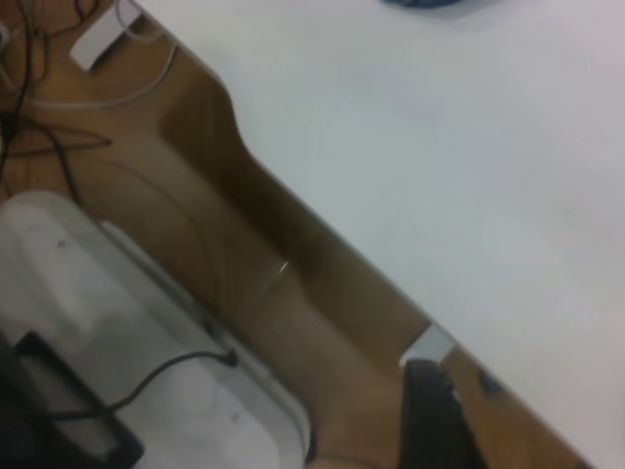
If you stretched a string from the point at (x=479, y=142) straight to the point at (x=184, y=247), how long would it be?
A. 0.31 m B. 0.17 m C. 1.01 m D. 0.56 m
-> C. 1.01 m
What is the depth value of the point at (x=184, y=247)?
A. 1.32 m B. 0.77 m
-> A. 1.32 m
ok so the point at (x=197, y=219) and the point at (x=54, y=228), which one is further away from the camera in this shot
A. the point at (x=54, y=228) B. the point at (x=197, y=219)
-> B. the point at (x=197, y=219)
